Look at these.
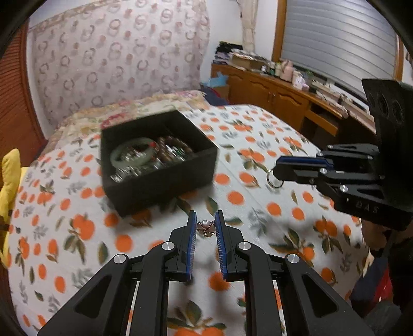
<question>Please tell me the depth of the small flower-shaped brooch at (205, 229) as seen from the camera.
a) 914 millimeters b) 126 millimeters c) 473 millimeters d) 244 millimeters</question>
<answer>b</answer>
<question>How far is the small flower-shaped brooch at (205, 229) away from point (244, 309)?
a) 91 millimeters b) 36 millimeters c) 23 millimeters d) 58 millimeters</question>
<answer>a</answer>
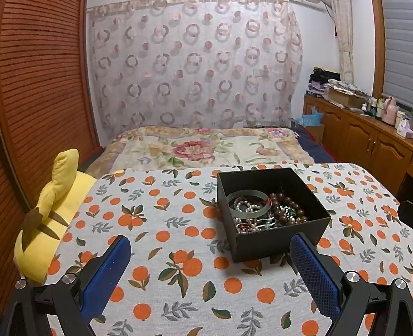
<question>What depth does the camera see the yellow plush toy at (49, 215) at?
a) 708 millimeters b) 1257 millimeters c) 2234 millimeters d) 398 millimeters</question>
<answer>d</answer>
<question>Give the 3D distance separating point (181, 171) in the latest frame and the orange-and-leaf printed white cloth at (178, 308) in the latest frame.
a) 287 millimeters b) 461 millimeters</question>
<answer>a</answer>
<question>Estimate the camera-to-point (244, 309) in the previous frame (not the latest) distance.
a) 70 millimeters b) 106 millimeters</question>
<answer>b</answer>
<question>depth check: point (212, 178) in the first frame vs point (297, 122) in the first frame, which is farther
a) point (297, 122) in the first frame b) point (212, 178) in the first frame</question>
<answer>a</answer>
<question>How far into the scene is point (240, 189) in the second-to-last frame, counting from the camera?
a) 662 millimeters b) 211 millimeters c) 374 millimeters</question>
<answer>b</answer>
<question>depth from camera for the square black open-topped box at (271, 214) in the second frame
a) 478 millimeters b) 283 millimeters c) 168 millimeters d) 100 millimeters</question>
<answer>b</answer>
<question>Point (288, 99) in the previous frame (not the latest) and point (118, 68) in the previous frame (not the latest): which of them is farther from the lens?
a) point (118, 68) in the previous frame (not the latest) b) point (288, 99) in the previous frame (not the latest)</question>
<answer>a</answer>
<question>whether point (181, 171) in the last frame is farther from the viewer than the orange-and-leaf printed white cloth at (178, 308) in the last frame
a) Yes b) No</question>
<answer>a</answer>
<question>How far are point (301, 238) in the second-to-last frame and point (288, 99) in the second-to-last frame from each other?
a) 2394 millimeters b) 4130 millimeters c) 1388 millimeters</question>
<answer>c</answer>
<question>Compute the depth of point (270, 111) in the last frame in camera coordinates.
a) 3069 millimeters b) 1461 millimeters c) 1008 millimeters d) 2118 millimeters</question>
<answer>d</answer>
